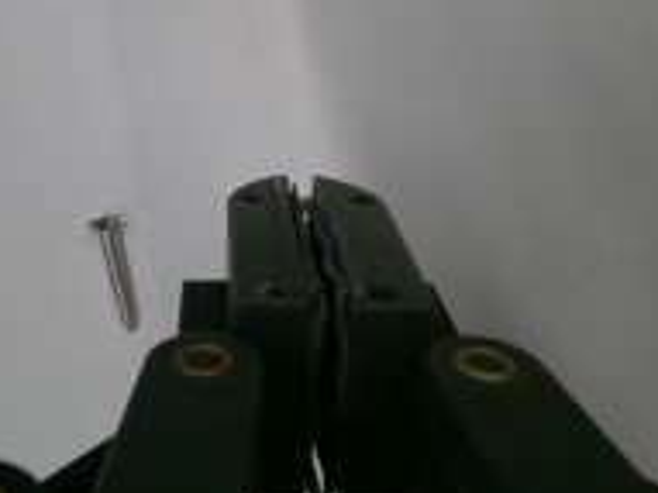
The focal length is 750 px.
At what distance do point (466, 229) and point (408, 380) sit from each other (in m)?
0.09

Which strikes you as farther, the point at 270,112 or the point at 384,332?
the point at 270,112

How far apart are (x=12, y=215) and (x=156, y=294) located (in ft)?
0.13

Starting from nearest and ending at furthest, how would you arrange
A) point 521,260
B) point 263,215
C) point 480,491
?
1. point 480,491
2. point 263,215
3. point 521,260

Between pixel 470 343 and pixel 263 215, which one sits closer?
pixel 470 343

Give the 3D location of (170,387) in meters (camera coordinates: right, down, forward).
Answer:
(-0.014, 0.012, 0.065)

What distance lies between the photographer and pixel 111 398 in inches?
6.07

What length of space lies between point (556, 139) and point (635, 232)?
0.02 m

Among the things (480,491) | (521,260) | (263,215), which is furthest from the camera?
(521,260)

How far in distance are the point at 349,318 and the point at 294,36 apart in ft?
0.37

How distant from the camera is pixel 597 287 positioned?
159mm

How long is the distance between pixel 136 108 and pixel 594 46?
0.10 meters

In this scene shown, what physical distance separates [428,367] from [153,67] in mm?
124

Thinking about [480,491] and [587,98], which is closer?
[480,491]

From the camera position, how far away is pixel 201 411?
6.3cm

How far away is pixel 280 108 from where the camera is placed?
16.9 centimetres

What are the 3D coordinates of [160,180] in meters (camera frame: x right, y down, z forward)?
(-0.038, -0.015, 0.165)

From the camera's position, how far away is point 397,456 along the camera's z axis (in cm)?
7.8

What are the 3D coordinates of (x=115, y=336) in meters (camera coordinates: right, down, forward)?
(-0.046, 0.019, 0.157)

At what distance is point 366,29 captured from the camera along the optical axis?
0.569 ft

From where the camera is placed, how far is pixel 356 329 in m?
0.07

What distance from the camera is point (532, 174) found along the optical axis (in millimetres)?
165

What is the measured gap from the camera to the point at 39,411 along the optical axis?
6.05 inches
